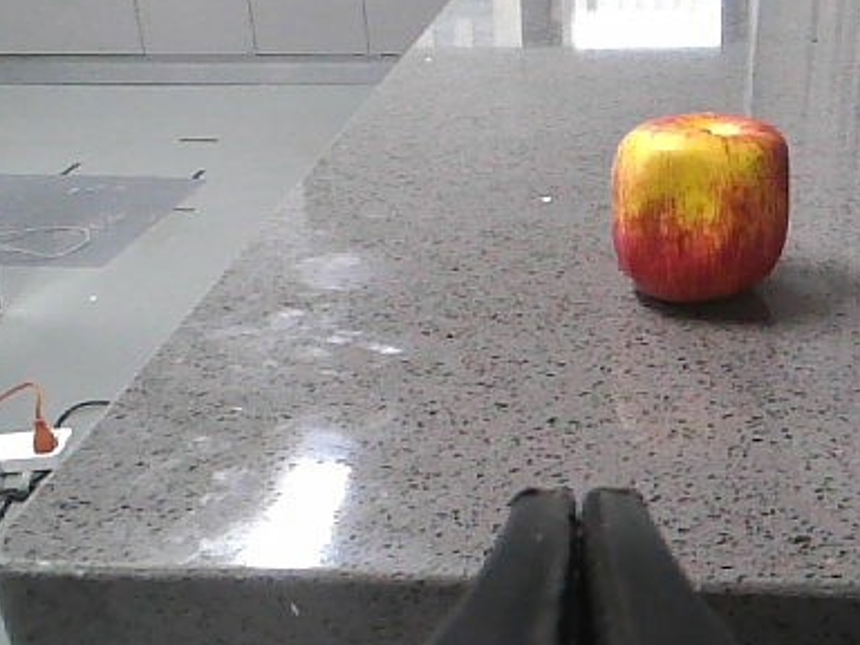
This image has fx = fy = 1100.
1. depth of the apple
39.1 cm from the camera.
2. Would you mind estimating how wide the apple is?
Somewhere near 6.5 cm.
